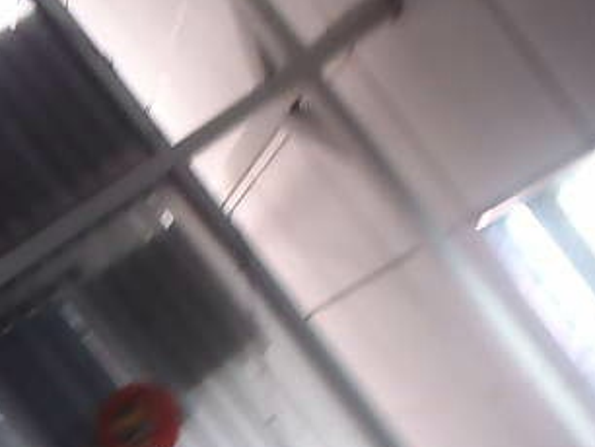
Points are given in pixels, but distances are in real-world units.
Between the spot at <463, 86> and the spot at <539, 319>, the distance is 0.8 m.
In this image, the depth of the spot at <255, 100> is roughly 2.2 m.
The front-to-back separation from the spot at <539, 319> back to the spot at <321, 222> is 0.6 m.
